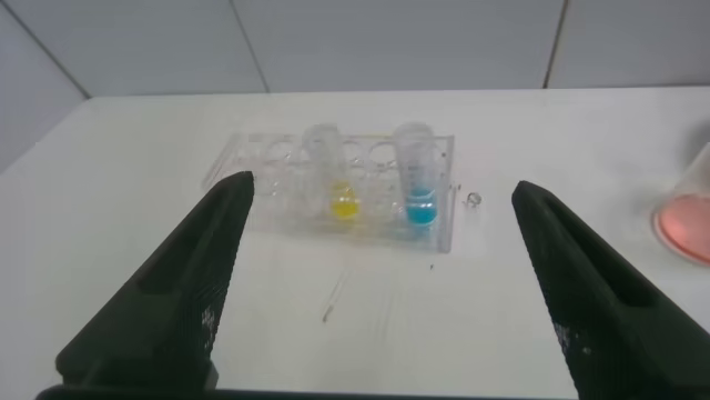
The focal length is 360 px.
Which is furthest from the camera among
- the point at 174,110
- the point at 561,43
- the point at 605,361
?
the point at 174,110

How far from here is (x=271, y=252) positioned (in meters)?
0.375

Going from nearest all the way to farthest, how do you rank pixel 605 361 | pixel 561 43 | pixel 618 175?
pixel 605 361 → pixel 618 175 → pixel 561 43

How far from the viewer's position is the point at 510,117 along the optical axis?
0.435 metres

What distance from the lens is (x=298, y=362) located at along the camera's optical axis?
0.988 ft

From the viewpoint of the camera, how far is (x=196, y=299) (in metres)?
0.080

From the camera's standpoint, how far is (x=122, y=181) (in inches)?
19.50

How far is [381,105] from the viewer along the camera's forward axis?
0.492 metres

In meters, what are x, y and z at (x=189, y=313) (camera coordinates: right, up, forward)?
(-0.035, -0.023, 0.077)

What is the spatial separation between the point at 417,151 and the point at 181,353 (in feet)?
0.770

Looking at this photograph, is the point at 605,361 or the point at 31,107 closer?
the point at 605,361

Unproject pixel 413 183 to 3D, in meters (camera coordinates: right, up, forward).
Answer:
(0.051, 0.017, 0.300)

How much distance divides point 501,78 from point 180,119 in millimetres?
473

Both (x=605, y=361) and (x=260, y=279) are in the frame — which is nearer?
(x=605, y=361)

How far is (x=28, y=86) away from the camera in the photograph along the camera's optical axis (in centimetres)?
59.0

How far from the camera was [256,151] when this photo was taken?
479 millimetres

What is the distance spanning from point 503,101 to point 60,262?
0.574 meters

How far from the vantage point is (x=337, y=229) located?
37.7 centimetres

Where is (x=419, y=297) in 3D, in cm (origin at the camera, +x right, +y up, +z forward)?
(5.9, -8.2, 31.6)

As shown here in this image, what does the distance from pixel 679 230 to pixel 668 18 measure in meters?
0.224

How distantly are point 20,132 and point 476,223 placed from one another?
723mm

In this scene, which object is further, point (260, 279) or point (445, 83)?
point (445, 83)

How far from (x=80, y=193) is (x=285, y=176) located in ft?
1.005
